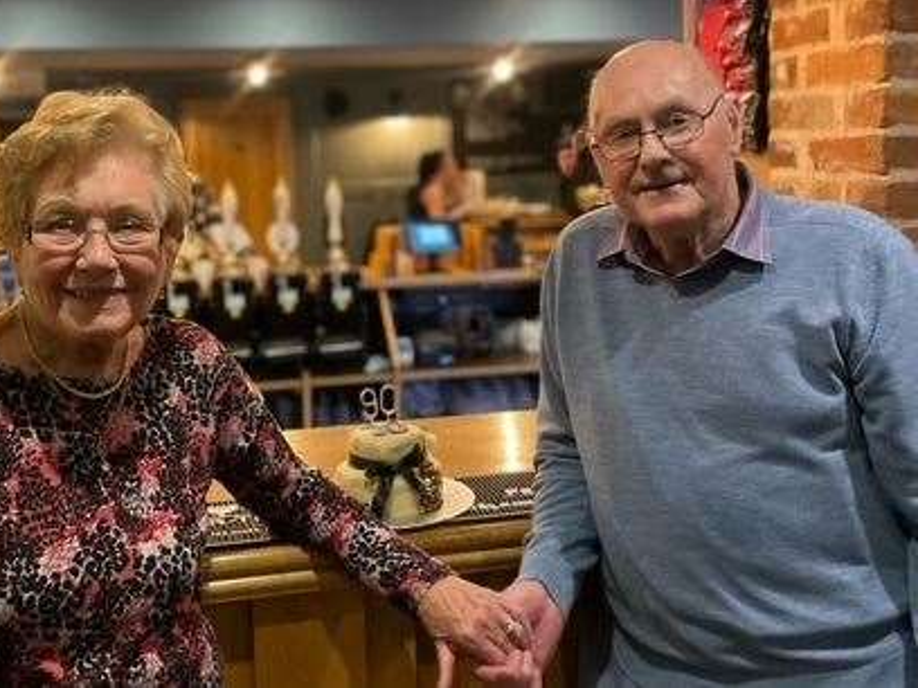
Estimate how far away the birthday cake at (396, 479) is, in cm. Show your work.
Opposite edges: (337, 476), (443, 476)
Physical size ≈ 15.3 cm
Size in pixels = 443 - 337 = 106 px
Focal length ≈ 1280 px
Distance = focal length × physical size / size in pixels = 1280 × 15.3 / 106 = 184.8 cm
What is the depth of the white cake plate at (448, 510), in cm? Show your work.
Opposite edges: (398, 529), (460, 480)
Physical size ≈ 11.7 cm
Size in pixels = √((460 - 398)² + (529 - 480)²) = 79 px
Distance = focal length × physical size / size in pixels = 1280 × 11.7 / 79 = 189.6 cm
